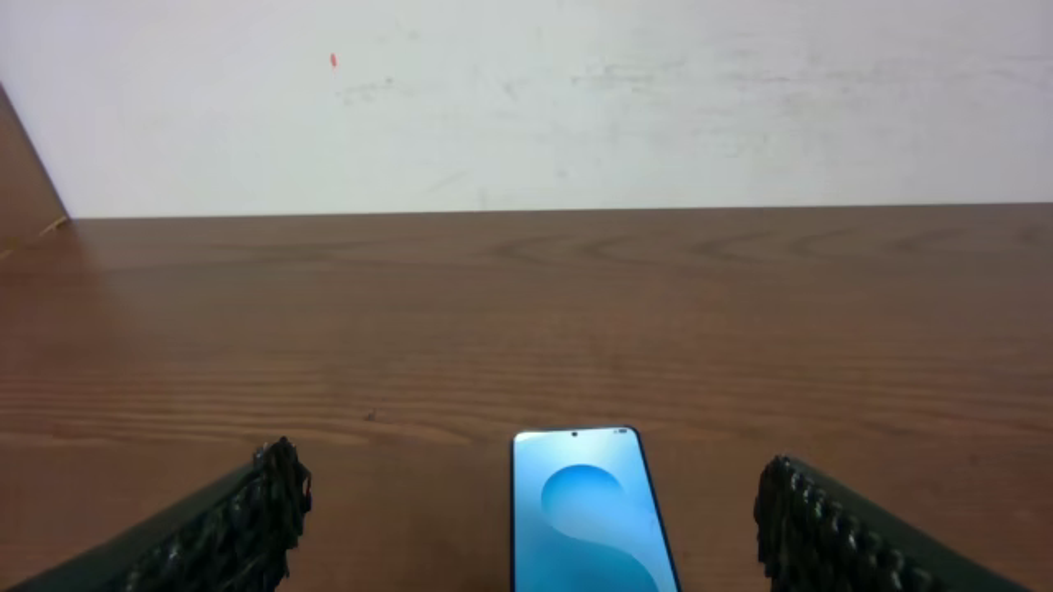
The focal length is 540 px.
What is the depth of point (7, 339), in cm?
42.5
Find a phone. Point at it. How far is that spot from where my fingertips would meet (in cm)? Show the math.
Where the fingertips would meet: at (525, 485), depth ≈ 9.5 cm
Phone: at (589, 545), depth ≈ 25.4 cm
Forward = object depth − fingertip depth = 25.4 − 9.5 = 15.9 cm
Right of the fingertips ≈ 2.9 cm
Down from the fingertips ≈ 8.5 cm
Total distance = √(forward² + right² + down²) = √(15.9² + 2.9² + 8.5²) = 18.3 cm
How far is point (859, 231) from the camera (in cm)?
55.4
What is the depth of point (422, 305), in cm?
45.3
